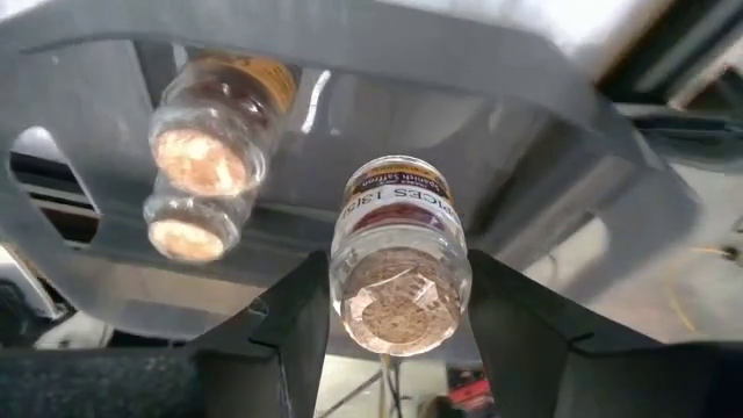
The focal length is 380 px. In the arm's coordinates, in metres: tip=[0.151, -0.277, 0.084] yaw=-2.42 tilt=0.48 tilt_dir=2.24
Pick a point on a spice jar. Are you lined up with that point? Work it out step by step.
Spice jar: at (401, 273)
Where the gripper would land: (405, 272)
Gap right in the image ≈ -0.003 m
Gap up in the image ≈ 0.020 m
Image right, in the arm's axes = (cos(yaw), sin(yaw)) = (cos(-2.42), sin(-2.42)) = (-0.751, -0.661)
Image up, in the arm's axes = (-sin(yaw), cos(yaw)) = (0.661, -0.751)
Move = gap right × image right + gap up × image up = -0.003 × (-0.751, -0.661) + 0.020 × (0.661, -0.751) = (0.015, -0.013) m
Goal = tip + move = (0.151, -0.277) + (0.015, -0.013) = (0.166, -0.290) m
Distance to move = √(0.015² + (-0.013)²) = 0.01985 m
Lined up (within 0.02 m)? 0.01985 < 0.02, so yes
